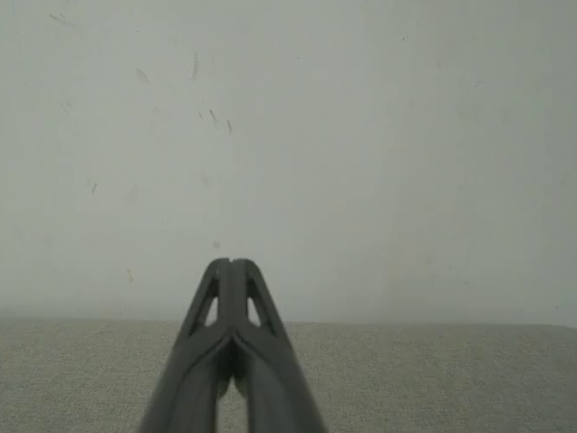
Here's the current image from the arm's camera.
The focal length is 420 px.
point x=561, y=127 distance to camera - 19.4 inches
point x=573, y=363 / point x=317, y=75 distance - 14.5 inches
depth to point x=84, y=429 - 11.4 inches
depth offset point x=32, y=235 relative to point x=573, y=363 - 5.1 inches
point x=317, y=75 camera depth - 18.5 inches
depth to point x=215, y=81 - 18.5 inches
